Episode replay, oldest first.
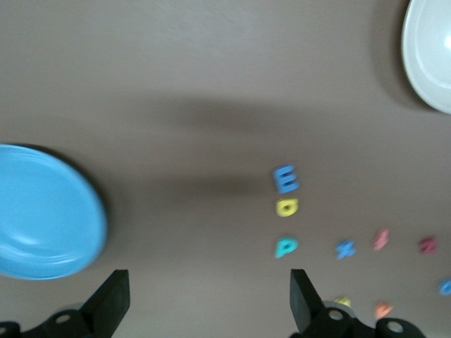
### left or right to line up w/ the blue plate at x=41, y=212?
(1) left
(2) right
1

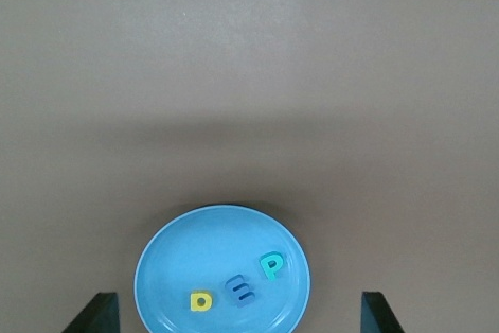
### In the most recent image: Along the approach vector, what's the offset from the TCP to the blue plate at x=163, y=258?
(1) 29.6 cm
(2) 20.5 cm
1

